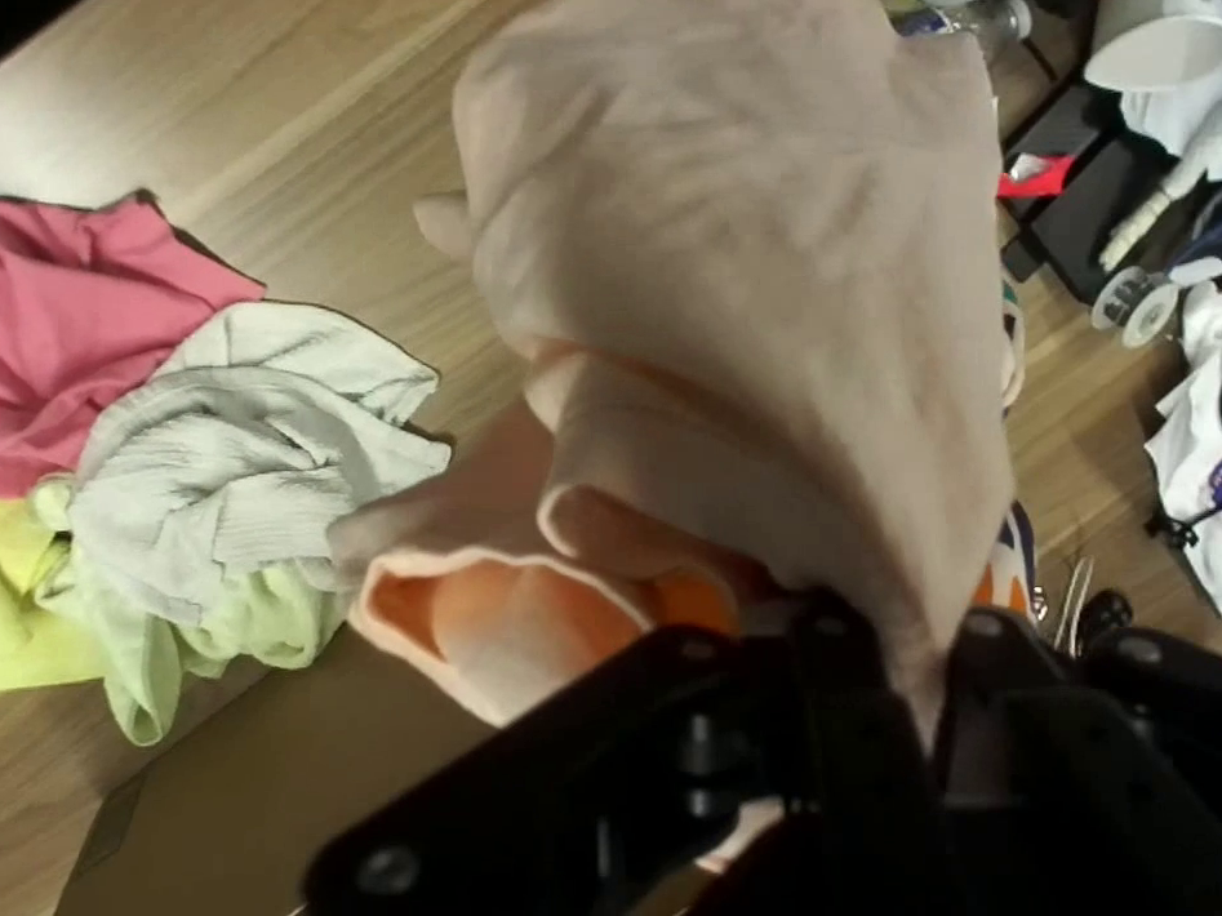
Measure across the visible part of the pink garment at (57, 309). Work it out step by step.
Physical size ≈ 15.3 cm
Endpoints: (57, 207), (57, 470)
Size in pixels = 470 - 207 = 263 px
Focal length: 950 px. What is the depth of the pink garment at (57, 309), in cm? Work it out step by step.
Distance from the camera = focal length * physical size / size in pixels = 950 * 15.3 / 263 = 55.3 cm
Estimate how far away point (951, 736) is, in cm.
12.6
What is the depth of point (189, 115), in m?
0.550
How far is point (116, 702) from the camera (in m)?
0.598
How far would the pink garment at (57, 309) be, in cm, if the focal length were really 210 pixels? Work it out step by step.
Distance from the camera = focal length * physical size / size in pixels = 210 * 15.3 / 263 = 12.2 cm
